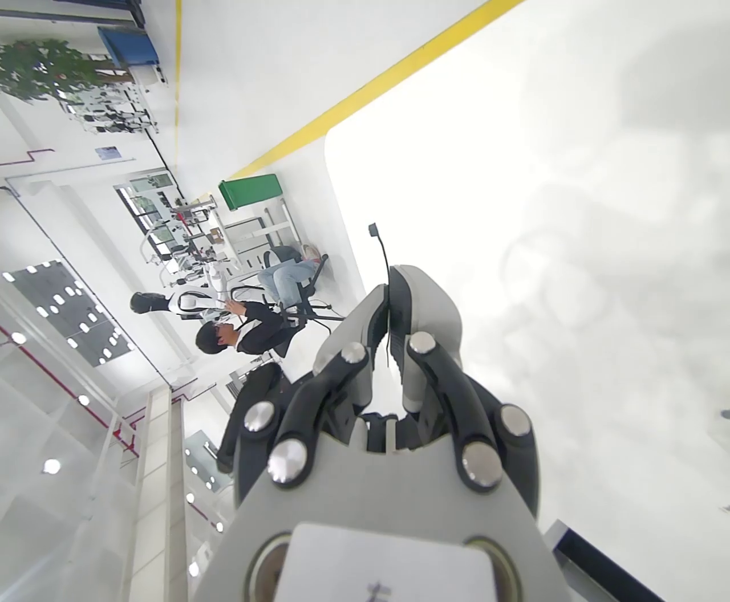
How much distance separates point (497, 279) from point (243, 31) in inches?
97.24

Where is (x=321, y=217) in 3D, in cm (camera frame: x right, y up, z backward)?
(-52.4, 51.1, -203.0)

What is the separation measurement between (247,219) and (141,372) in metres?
4.629

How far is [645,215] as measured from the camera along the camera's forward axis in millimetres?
165

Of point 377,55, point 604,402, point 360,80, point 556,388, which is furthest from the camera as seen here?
point 360,80

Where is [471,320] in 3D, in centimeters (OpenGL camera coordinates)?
(10.8, -5.0, -32.5)

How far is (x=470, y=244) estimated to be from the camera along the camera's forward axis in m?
0.277

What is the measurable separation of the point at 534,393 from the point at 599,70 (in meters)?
0.299

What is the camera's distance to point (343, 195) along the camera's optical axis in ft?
1.416

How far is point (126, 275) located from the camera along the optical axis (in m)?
5.144

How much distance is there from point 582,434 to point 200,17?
3.470 metres

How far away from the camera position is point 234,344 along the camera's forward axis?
79.87 inches

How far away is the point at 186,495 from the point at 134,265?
4628 mm

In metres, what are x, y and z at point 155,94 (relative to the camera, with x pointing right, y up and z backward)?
(-3.916, 3.156, -4.299)

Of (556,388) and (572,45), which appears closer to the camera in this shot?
(572,45)

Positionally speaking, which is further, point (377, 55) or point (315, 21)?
point (315, 21)

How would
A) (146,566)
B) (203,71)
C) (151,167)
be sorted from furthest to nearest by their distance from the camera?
(151,167) > (146,566) > (203,71)

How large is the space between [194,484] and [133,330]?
3.278 m

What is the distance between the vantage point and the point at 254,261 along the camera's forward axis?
3333 mm

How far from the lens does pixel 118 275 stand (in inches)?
197.61

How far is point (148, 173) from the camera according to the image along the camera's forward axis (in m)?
5.171

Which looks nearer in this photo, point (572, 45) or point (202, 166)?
point (572, 45)

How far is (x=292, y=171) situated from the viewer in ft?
6.812
